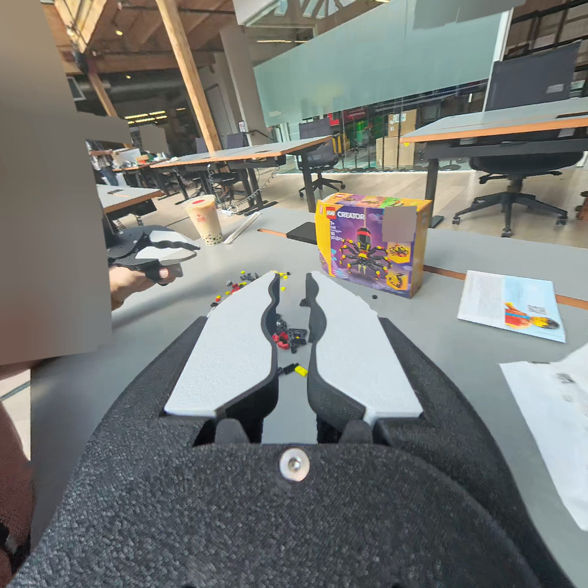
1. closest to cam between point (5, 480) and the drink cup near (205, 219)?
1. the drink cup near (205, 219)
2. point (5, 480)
2. point (5, 480)
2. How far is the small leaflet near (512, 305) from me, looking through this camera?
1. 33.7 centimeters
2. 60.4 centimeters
1. 33.7 centimeters
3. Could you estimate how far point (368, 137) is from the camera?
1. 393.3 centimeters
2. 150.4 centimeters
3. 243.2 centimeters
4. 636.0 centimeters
1. 393.3 centimeters
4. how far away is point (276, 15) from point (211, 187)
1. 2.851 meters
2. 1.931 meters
1. 2.851 meters
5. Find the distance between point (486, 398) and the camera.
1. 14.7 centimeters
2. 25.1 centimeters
2. 25.1 centimeters
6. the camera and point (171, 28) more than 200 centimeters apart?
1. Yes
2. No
1. Yes
